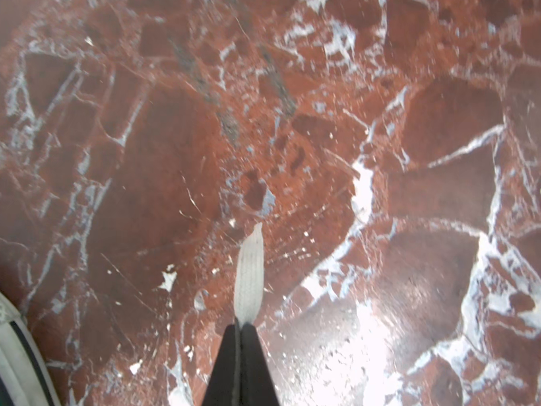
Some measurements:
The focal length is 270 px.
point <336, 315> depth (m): 0.171
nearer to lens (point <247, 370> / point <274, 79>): point <247, 370>
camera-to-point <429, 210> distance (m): 0.182
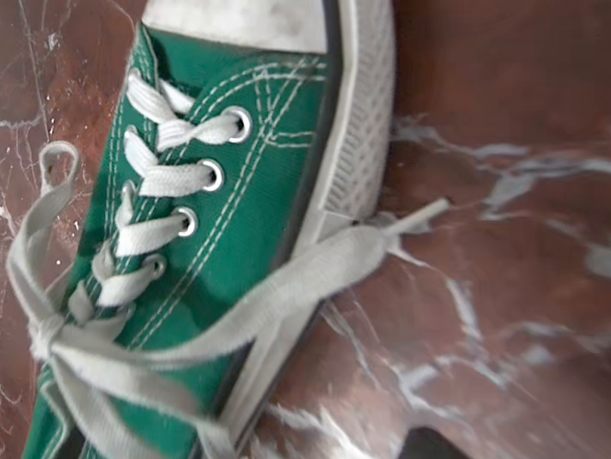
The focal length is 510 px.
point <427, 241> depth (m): 0.152
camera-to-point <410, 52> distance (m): 0.154
